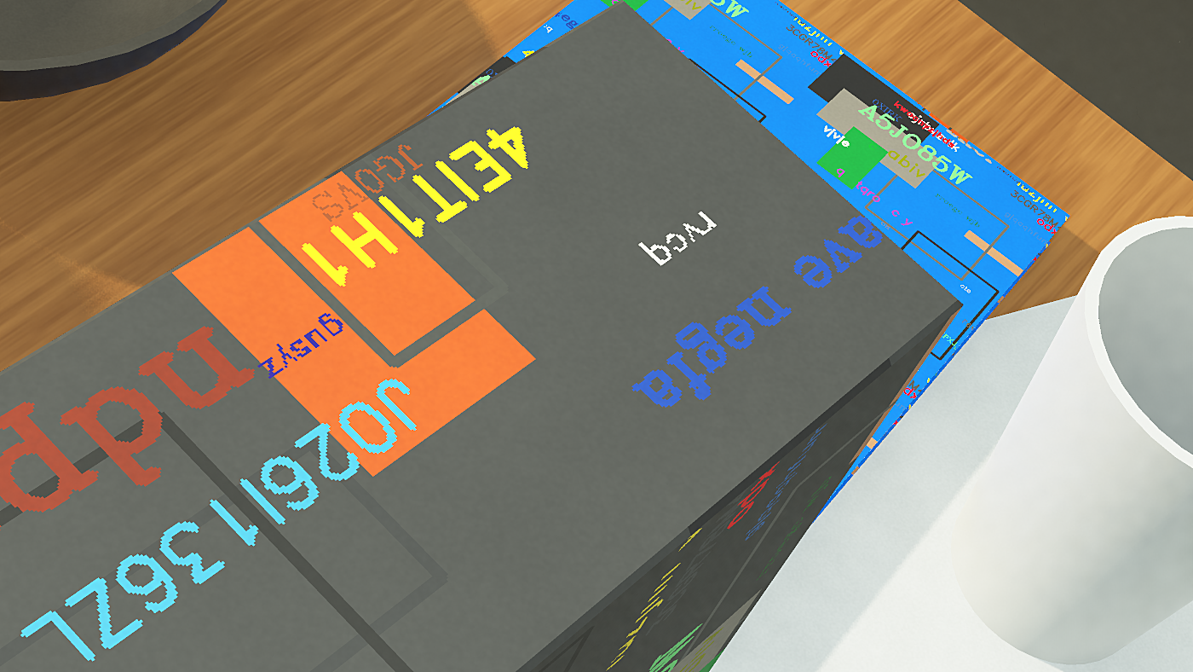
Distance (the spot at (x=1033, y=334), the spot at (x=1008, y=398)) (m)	0.024
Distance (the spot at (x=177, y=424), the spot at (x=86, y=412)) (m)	0.009
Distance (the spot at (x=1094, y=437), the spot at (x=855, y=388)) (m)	0.193
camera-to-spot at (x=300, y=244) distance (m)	0.236
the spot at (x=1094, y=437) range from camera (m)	0.425
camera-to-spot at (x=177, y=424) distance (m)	0.219
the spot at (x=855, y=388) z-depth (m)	0.246
